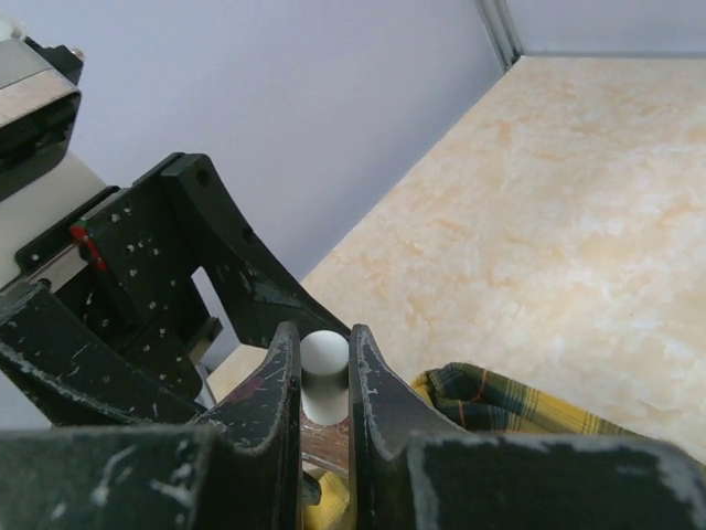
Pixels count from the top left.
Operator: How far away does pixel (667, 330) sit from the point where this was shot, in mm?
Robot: 391 millimetres
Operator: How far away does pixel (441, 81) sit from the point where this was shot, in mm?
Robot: 787 millimetres
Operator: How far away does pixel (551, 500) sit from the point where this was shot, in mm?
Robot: 32 millimetres
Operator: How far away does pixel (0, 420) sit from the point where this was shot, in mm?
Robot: 616 millimetres
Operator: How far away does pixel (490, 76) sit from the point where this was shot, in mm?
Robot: 833 millimetres
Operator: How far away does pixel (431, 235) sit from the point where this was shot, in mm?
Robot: 618 millimetres
